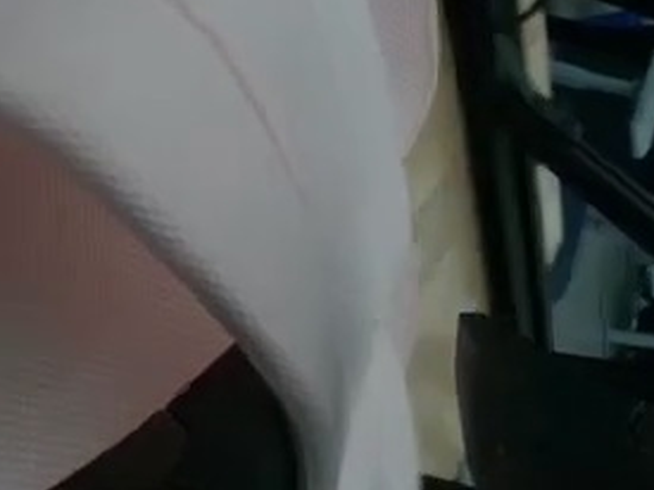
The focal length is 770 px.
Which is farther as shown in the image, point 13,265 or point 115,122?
point 13,265

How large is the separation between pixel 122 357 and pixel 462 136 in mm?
360

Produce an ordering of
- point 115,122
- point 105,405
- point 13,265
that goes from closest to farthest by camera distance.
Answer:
1. point 115,122
2. point 13,265
3. point 105,405

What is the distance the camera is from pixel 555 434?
7.4 cm

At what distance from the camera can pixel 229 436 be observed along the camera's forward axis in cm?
7.0

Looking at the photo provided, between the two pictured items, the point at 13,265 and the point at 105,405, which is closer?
the point at 13,265

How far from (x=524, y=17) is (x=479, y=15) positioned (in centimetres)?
5.3

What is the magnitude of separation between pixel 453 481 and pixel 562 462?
47.8 centimetres

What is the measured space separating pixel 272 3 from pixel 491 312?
47.7 cm

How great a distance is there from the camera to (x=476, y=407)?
97mm

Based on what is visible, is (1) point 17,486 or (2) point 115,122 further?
(1) point 17,486

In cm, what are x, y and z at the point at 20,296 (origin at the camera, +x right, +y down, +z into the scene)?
(-5.7, 1.0, 14.3)

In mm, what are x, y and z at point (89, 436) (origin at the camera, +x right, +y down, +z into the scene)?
(-49, 40, 159)

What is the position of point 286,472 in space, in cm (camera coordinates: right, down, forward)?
(-0.5, 2.6, 9.0)

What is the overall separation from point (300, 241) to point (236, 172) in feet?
0.05

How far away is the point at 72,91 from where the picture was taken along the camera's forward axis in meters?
0.08

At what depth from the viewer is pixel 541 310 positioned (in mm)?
563

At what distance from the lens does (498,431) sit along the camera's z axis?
0.09 m

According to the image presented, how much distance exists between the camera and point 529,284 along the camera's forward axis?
55.2 cm

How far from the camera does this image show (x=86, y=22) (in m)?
0.08

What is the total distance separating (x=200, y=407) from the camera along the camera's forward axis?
75 millimetres

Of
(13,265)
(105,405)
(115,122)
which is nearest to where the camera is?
(115,122)

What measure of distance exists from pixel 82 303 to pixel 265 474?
0.298 ft
